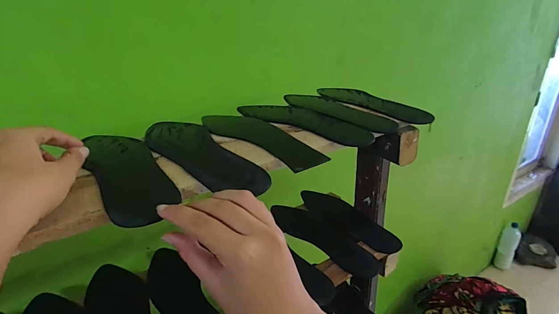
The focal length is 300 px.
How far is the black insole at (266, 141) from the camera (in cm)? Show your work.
Edges: (213, 115), (319, 165)
Real size ≈ 15.3 cm
Apparent size = √((319 - 213)² + (165 - 115)²) = 117 px
Distance from the camera = focal length · real size / apparent size = 300 · 15.3 / 117 = 39.2 cm
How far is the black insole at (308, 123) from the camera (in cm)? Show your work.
Edges: (244, 105), (372, 143)
Real size ≈ 19.1 cm
Apparent size = √((372 - 244)² + (143 - 105)²) = 134 px
Distance from the camera = focal length · real size / apparent size = 300 · 19.1 / 134 = 42.8 cm
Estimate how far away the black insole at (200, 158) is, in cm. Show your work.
Edges: (155, 123), (258, 195)
Real size ≈ 14.8 cm
Apparent size = √((258 - 155)² + (195 - 123)²) = 126 px
Distance from the camera = focal length · real size / apparent size = 300 · 14.8 / 126 = 35.2 cm
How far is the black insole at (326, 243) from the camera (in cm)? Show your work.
Edges: (272, 206), (378, 272)
Real size ≈ 23.1 cm
Apparent size = √((378 - 272)² + (272 - 206)²) = 125 px
Distance from the camera = focal length · real size / apparent size = 300 · 23.1 / 125 = 55.4 cm
